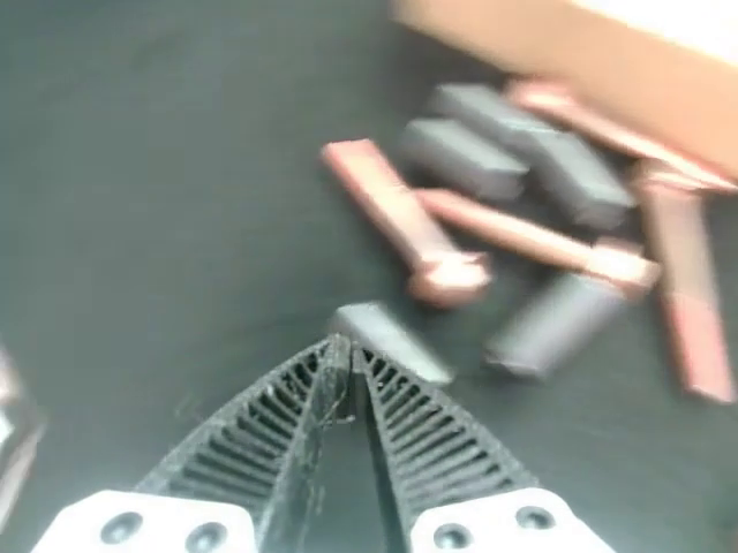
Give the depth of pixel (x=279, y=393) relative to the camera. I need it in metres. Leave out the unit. 0.110
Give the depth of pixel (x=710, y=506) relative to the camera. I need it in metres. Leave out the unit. 0.148
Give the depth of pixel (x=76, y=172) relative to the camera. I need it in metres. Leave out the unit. 0.203
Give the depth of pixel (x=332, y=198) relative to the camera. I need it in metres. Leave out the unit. 0.192
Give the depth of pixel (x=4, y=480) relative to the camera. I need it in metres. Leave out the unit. 0.162
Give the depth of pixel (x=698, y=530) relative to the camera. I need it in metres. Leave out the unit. 0.146
